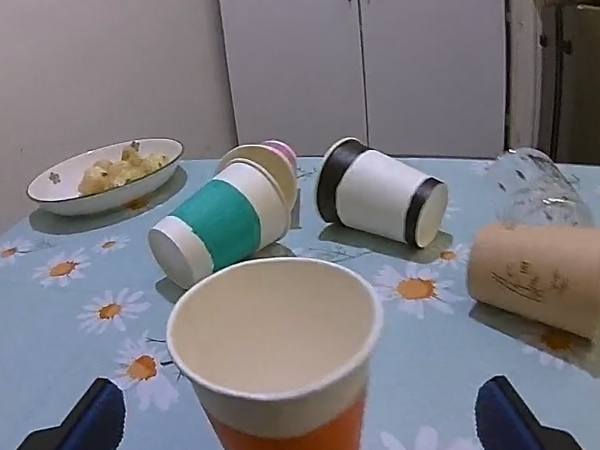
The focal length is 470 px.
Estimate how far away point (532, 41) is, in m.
1.183
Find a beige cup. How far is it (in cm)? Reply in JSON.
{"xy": [542, 276], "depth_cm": 23.5}
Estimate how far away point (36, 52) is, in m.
0.782
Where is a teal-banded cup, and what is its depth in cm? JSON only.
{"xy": [220, 226], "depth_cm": 32.6}
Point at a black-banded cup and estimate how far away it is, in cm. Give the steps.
Pixel: (382, 200)
Edges: (319, 174), (445, 212)
Size in pixels = √((445 - 319)² + (212 - 174)²) = 132 px
True size ≈ 10.5 cm
Depth = focal length × true size / size in pixels = 470 × 10.5 / 132 = 37.4 cm
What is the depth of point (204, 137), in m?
1.572
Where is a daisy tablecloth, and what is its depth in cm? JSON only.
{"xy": [454, 348], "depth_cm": 26.0}
